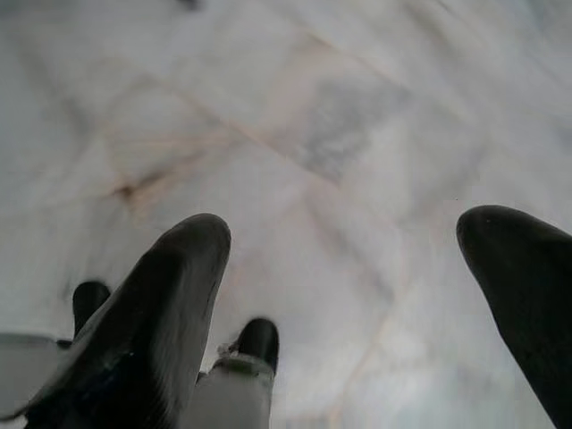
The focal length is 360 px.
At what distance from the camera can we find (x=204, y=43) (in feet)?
2.676

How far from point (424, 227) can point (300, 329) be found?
0.946 ft

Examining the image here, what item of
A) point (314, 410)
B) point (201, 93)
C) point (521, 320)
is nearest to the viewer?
point (521, 320)

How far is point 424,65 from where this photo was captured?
781 millimetres

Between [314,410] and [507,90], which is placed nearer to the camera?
[314,410]

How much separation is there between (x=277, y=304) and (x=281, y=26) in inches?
23.64

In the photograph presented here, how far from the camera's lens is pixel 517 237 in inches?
3.07

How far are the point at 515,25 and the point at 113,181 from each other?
943 millimetres

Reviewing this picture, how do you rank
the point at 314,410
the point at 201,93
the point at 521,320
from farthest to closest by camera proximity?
1. the point at 201,93
2. the point at 314,410
3. the point at 521,320

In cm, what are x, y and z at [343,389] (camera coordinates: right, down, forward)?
(9.5, 29.9, 60.8)

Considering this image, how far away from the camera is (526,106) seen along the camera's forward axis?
803 millimetres

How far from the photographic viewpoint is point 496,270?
84 millimetres

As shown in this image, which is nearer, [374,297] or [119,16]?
[374,297]

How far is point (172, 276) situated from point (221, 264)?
0.099 ft

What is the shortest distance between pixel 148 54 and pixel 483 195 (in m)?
0.793

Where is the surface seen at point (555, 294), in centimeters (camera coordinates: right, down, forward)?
(5.0, 1.5, 6.7)

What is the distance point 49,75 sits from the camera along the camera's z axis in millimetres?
858

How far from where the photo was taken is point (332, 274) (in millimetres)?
641

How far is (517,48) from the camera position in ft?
2.672

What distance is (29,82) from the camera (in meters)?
0.858

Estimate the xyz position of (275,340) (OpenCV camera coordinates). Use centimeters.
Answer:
(-2.0, 21.7, 61.3)

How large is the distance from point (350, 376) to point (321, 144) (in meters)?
0.418

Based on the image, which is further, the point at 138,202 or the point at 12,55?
the point at 12,55
